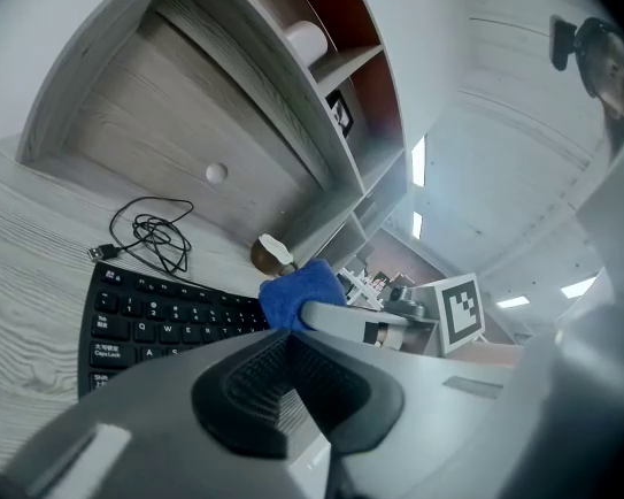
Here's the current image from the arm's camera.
Prompt: Check which of the point at (x=144, y=240) and the point at (x=382, y=121) is farther from the camera.
Response: the point at (x=382, y=121)

Prompt: Okay, the point at (x=301, y=289) versus the point at (x=279, y=144): which one's closer to the camera?
Response: the point at (x=301, y=289)

Prompt: How far is the point at (x=301, y=289) located from the point at (x=144, y=240)? Round it.
Response: ~8 inches

Prompt: Depth check: which is nearer the camera, the point at (x=139, y=282) or the point at (x=382, y=96)?
Response: the point at (x=139, y=282)

Prompt: Is it more than 20 inches from the camera to the point at (x=255, y=155)? True or false?
Response: false

